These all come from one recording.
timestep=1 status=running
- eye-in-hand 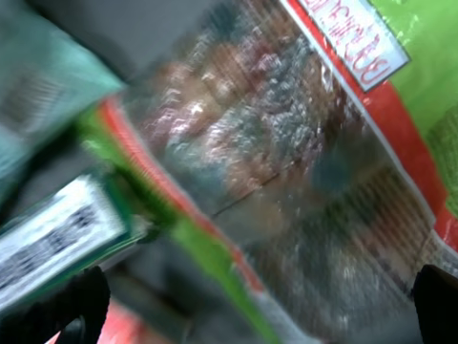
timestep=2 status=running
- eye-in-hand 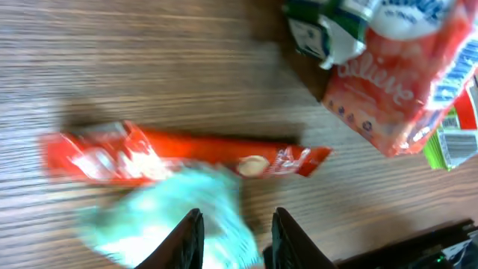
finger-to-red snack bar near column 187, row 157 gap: 5 cm.
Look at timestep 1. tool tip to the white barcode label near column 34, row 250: 9 cm.
